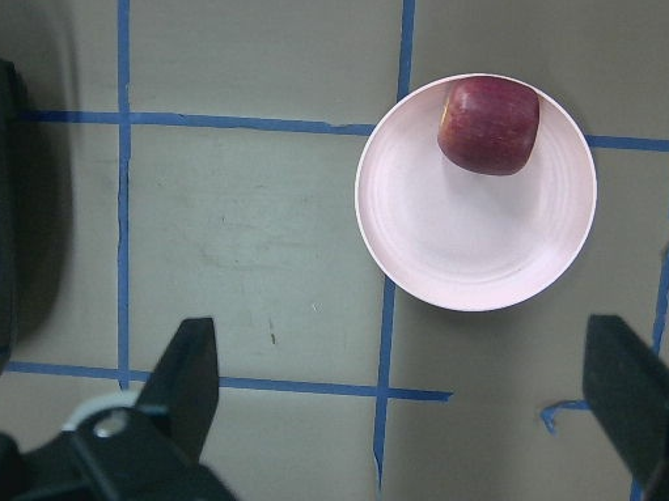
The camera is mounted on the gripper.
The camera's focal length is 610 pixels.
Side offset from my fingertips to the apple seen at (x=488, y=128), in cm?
To line the gripper up with the apple seen at (x=488, y=128), it needs to move 7.8 cm to the right.
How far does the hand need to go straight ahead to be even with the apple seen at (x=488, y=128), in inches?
Along the gripper's pointing direction, the apple seen at (x=488, y=128) lies ahead of the fingertips by 11.6 in.
